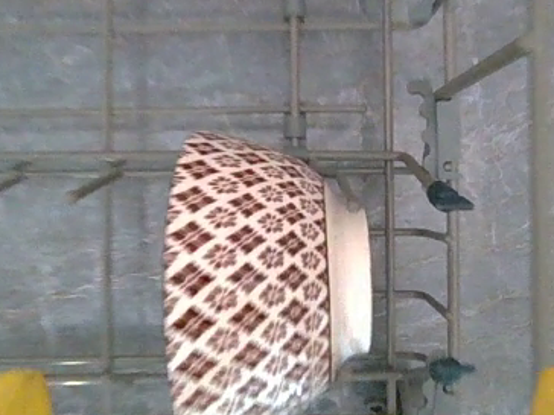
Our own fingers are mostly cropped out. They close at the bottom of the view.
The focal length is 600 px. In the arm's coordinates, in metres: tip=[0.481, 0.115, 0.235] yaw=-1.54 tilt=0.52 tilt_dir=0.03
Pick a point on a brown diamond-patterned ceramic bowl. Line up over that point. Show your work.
Brown diamond-patterned ceramic bowl: pixel (253, 309)
Spot straight below the gripper: (292, 310)
Error right in the picture ≈ -0.011 m
Error up in the picture ≈ 0.000 m
Picture right, in the arm's axes = (cos(yaw), sin(yaw)) = (cos(-1.54), sin(-1.54)) = (0.031, -1.000)
Picture up, in the arm's axes = (-sin(yaw), cos(yaw)) = (1.000, 0.031)
Move = error right × picture right + error up × picture up = -0.011 × (0.031, -1.000) + 0.000 × (1.000, 0.031) = (0.000, 0.011) m
Goal = tip + move = (0.481, 0.115) + (0.000, 0.011) = (0.481, 0.126) m
Distance to move = √(0.000² + 0.011²) = 0.011 m
Lined up before the move (within 0.02 m)? 0.011 < 0.02, so yes
